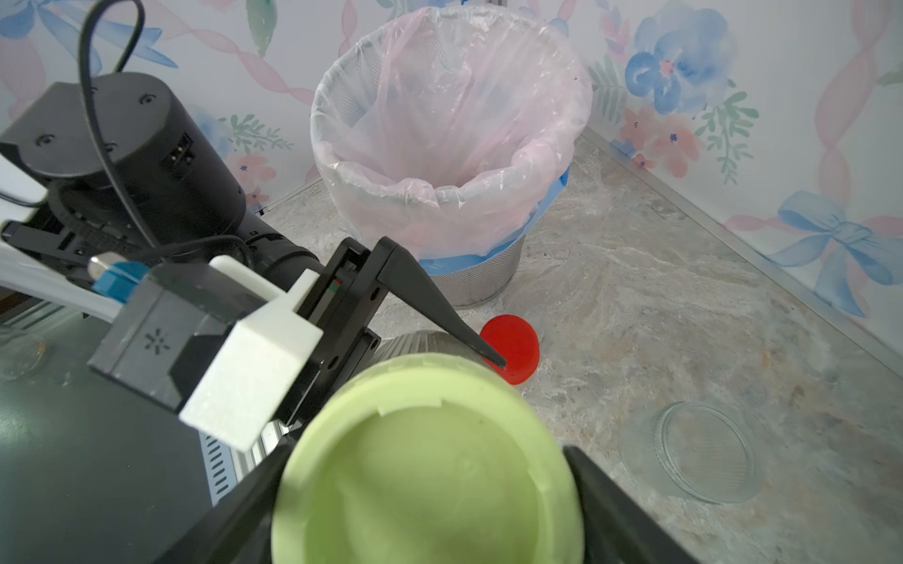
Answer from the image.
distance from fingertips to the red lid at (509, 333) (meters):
0.27
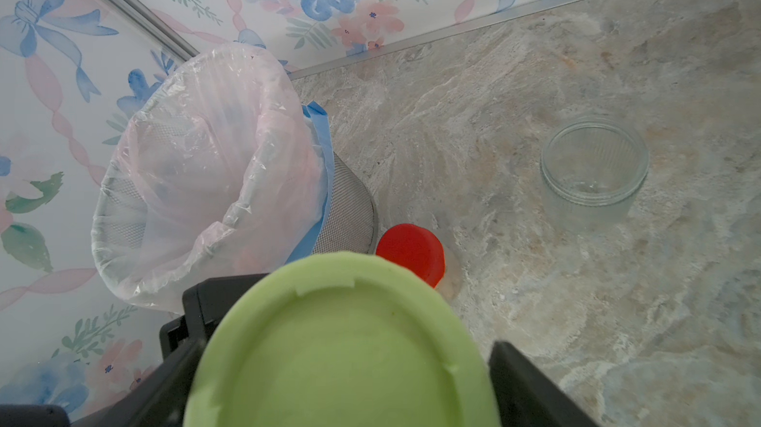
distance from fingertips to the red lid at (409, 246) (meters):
0.26
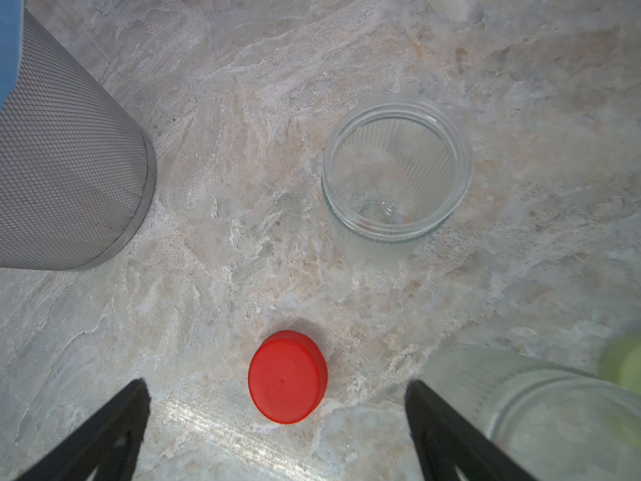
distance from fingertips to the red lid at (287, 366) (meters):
0.15
